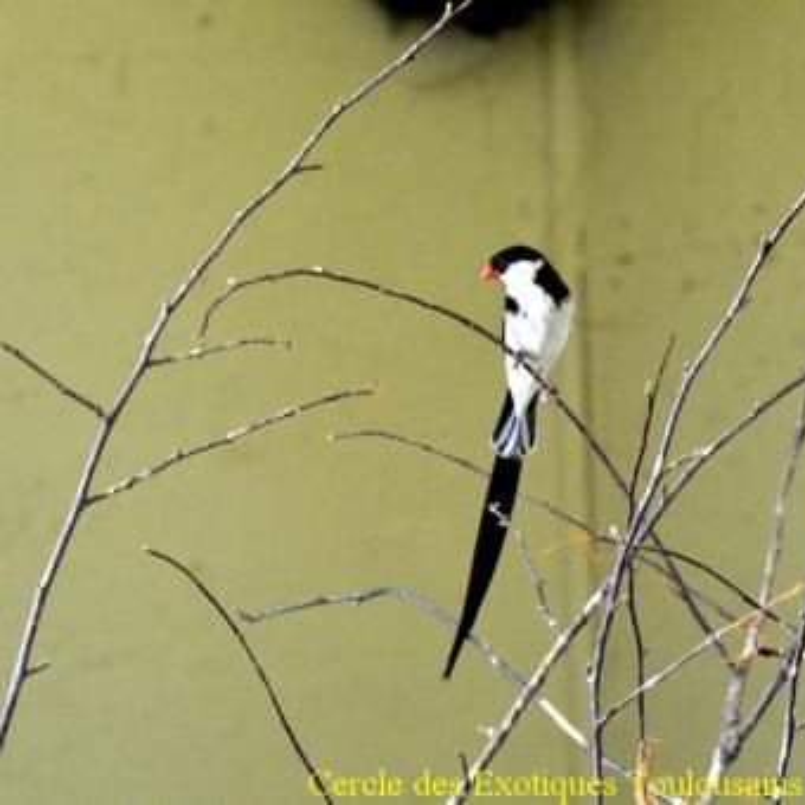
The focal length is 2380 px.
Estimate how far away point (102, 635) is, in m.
1.830
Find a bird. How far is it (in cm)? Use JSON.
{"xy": [514, 422], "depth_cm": 132.1}
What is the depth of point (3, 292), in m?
1.799
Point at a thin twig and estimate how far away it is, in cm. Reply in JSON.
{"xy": [448, 621], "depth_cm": 124.1}
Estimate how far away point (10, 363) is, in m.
1.795
